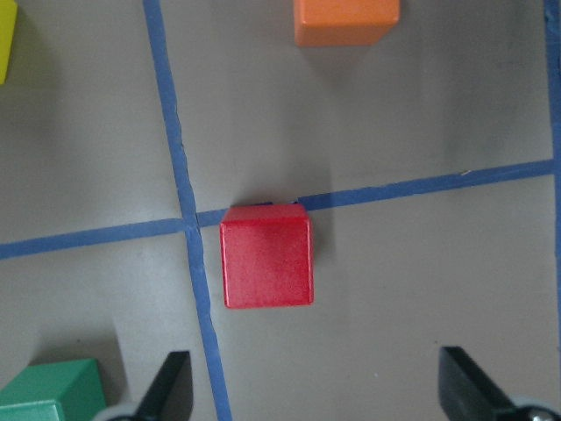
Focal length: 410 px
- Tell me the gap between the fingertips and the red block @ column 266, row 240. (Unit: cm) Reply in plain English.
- About 7.3 cm.
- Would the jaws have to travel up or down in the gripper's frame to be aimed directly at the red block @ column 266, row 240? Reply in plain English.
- The gripper should go up.
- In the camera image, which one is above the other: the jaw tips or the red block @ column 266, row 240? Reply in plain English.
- The red block @ column 266, row 240 appears above the jaw tips in the camera image.
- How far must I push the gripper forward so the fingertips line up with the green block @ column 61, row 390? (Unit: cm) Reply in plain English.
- 7.3 cm.
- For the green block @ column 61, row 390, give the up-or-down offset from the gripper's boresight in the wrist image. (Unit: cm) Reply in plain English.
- It's 5.4 cm down.
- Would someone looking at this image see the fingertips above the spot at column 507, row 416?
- Yes.
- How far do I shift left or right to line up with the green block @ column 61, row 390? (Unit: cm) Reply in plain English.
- Estimate: 14.2 cm left.
